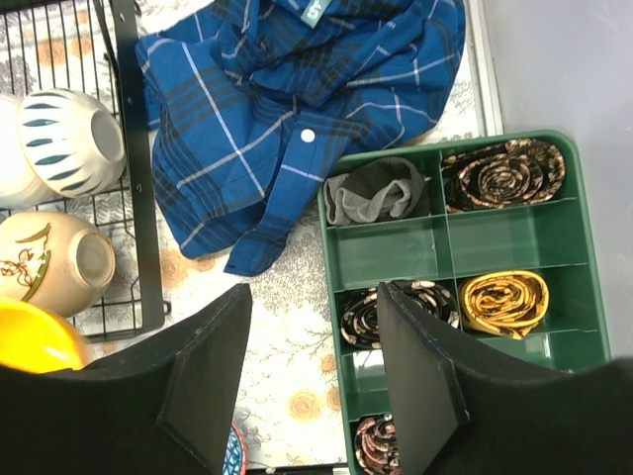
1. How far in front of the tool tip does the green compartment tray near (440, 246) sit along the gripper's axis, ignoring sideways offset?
That'd be 17.3 centimetres.
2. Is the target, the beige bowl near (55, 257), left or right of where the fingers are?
Left for the beige bowl near (55, 257).
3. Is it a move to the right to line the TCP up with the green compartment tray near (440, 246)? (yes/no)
yes
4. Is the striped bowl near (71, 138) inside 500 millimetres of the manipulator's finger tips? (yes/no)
yes
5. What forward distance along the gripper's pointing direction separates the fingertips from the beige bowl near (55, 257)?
About 13.2 centimetres, forward only.
